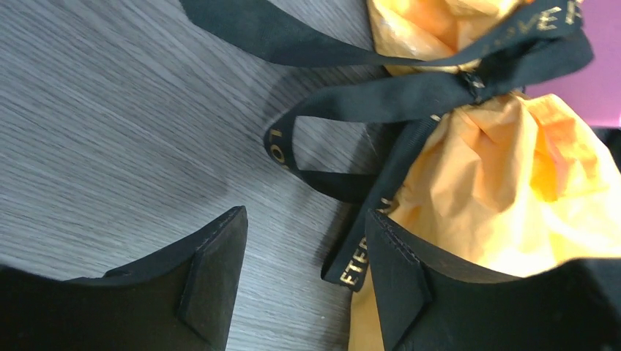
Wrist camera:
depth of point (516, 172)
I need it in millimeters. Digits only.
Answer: 144
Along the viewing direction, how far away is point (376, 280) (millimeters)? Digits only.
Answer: 123
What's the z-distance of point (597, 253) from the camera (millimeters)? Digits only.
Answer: 210
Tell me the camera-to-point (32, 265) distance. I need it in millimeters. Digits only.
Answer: 129
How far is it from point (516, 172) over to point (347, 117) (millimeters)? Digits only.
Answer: 82
